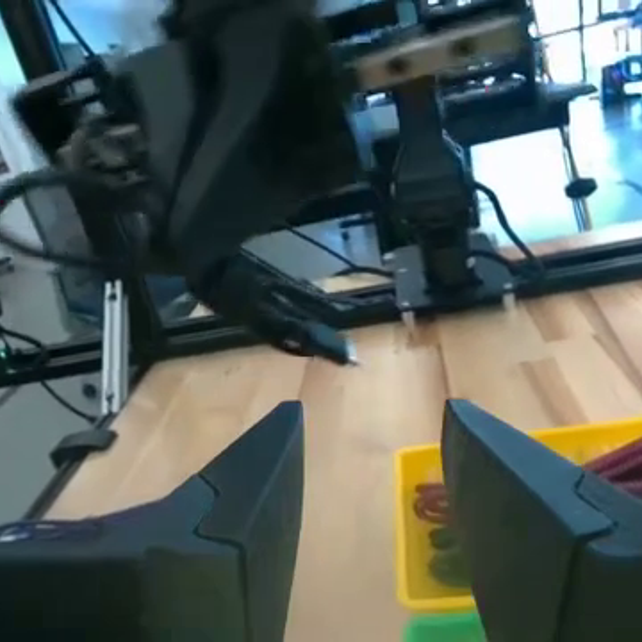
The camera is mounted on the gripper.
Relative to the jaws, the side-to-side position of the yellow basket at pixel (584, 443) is 5.3 in to the right.
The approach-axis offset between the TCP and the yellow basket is 7.2 in.
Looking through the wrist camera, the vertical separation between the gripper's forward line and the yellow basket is 4.7 in down.
